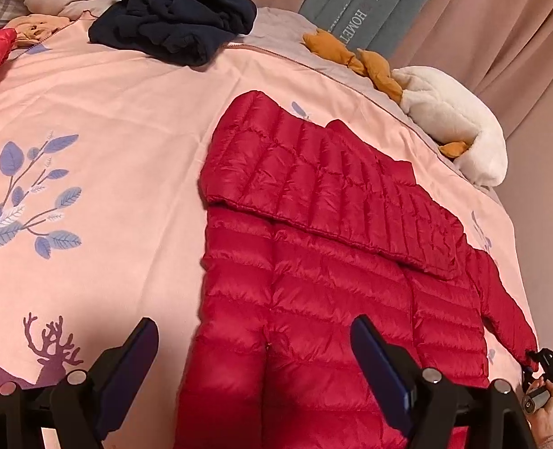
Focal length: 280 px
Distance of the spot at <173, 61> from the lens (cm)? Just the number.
44.0
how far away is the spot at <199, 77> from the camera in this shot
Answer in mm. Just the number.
438
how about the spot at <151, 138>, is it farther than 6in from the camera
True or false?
True.
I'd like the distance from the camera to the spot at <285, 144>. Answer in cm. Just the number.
29.6
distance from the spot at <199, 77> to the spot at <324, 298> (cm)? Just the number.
42.8
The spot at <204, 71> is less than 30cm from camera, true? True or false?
False.
